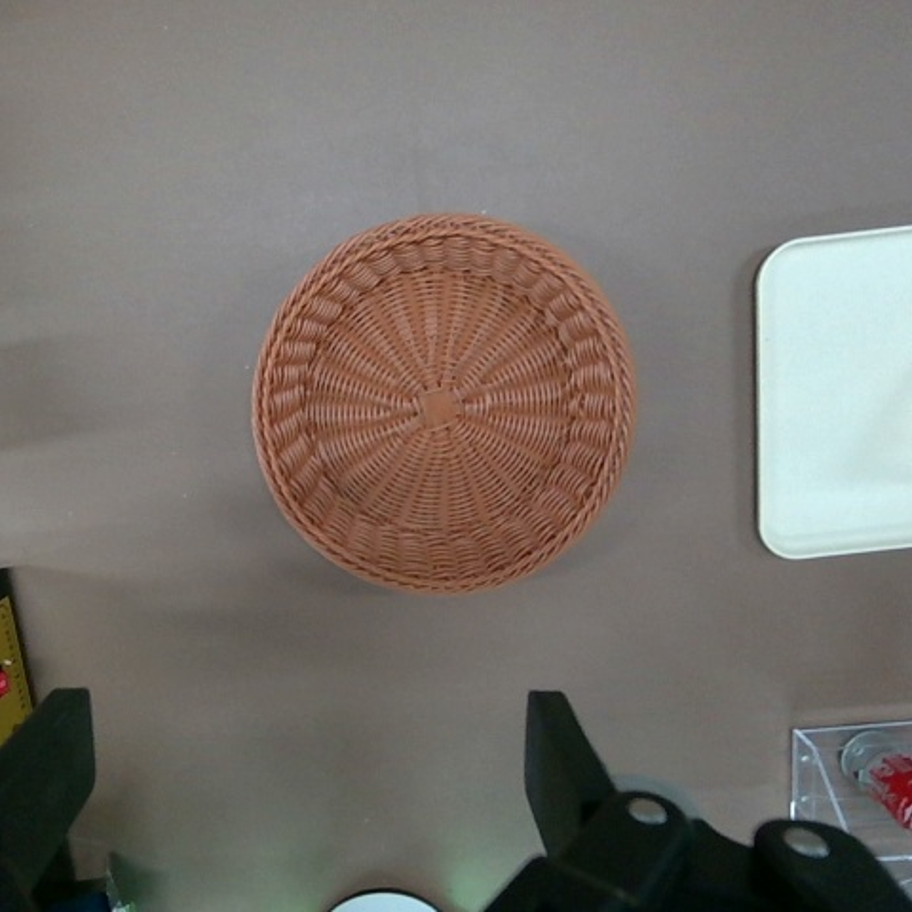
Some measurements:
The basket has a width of 289 mm.
